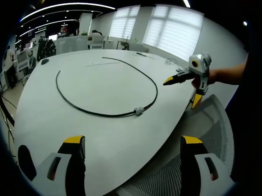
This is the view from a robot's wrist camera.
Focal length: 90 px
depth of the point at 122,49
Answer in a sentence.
Seen from the camera, the point at 122,49 lies at a depth of 3.050 meters.

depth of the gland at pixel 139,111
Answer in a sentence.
Seen from the camera, the gland at pixel 139,111 lies at a depth of 0.272 meters.

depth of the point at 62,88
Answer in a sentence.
Seen from the camera, the point at 62,88 lies at a depth of 0.272 meters.

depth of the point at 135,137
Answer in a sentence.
Seen from the camera, the point at 135,137 lies at a depth of 0.215 meters.

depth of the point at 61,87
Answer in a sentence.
Seen from the camera, the point at 61,87 lies at a depth of 0.276 meters.

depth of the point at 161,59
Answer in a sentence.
Seen from the camera, the point at 161,59 lies at a depth of 1.560 meters.

